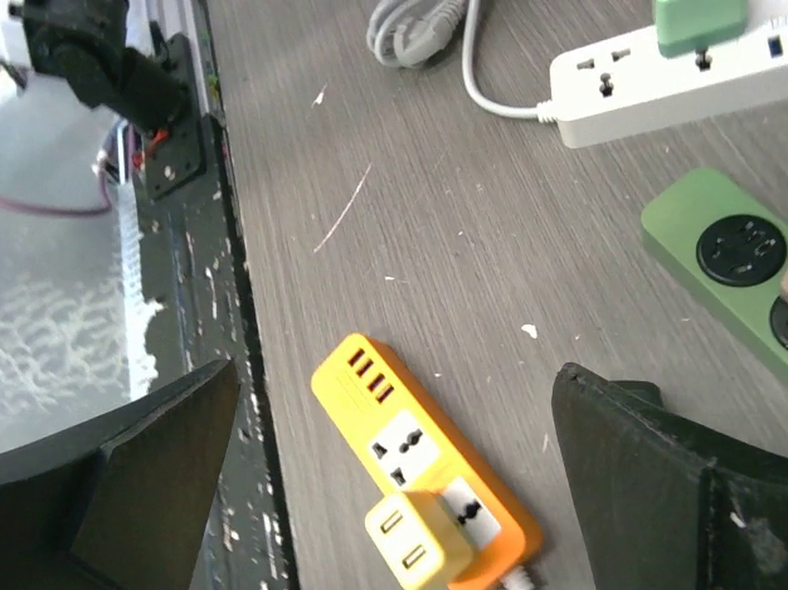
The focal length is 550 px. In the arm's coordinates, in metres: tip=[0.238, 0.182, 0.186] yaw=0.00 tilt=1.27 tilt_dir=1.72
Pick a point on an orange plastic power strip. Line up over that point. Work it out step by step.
Orange plastic power strip: pixel (409, 445)
Where the gripper would land: (530, 443)
Offset right in the picture ≈ -0.061 m
Offset up in the picture ≈ -0.001 m
Picture right, in the arm's axes = (cos(yaw), sin(yaw)) = (cos(0.00), sin(0.00)) = (1.000, 0.000)
Picture up, in the arm's axes = (-sin(yaw), cos(yaw)) = (0.000, 1.000)
Move = offset right × picture right + offset up × picture up = -0.061 × (1.000, 0.000) + (-0.001) × (0.000, 1.000) = (-0.061, -0.001) m
Goal = tip + move = (0.238, 0.182) + (-0.061, -0.001) = (0.177, 0.181) m
Distance to move = √((-0.061)² + (-0.001)²) = 0.061 m
Lined up before the move (within 0.02 m)? 0.061 ≥ 0.02, so no
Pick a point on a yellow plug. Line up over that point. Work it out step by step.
Yellow plug: pixel (413, 528)
Where the gripper would land: (530, 443)
Offset right in the picture ≈ -0.039 m
Offset up in the picture ≈ -0.043 m
Picture right, in the arm's axes = (cos(yaw), sin(yaw)) = (cos(0.00), sin(0.00)) = (1.000, 0.000)
Picture up, in the arm's axes = (-sin(yaw), cos(yaw)) = (0.000, 1.000)
Move = offset right × picture right + offset up × picture up = -0.039 × (1.000, 0.000) + (-0.043) × (0.000, 1.000) = (-0.039, -0.043) m
Goal = tip + move = (0.238, 0.182) + (-0.039, -0.043) = (0.199, 0.139) m
Distance to move = √((-0.039)² + (-0.043)²) = 0.058 m
Lined up before the move (within 0.02 m)? 0.058 ≥ 0.02, so no
